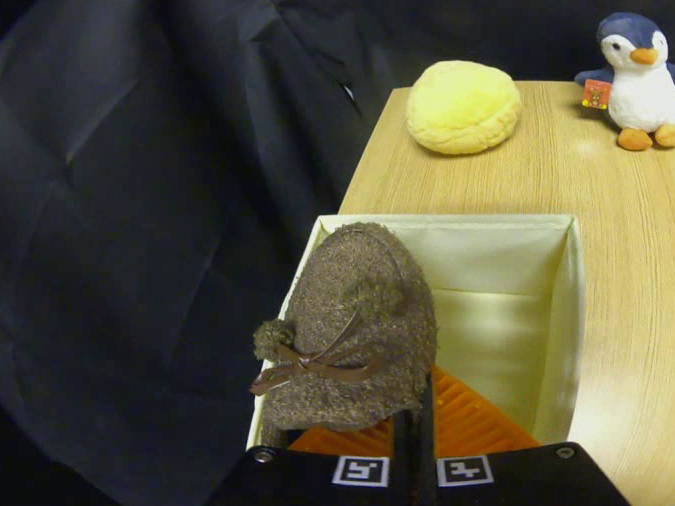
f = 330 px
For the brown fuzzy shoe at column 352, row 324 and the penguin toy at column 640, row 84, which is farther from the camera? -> The penguin toy
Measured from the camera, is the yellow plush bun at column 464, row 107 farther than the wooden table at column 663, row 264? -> Yes
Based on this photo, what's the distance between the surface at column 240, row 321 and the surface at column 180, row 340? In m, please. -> Around 0.200 m
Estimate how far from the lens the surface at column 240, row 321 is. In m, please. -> Around 0.870 m
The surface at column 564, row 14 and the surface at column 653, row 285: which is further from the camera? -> The surface at column 564, row 14
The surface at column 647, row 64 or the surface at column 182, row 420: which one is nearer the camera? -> The surface at column 647, row 64
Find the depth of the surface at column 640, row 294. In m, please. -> Around 0.233 m
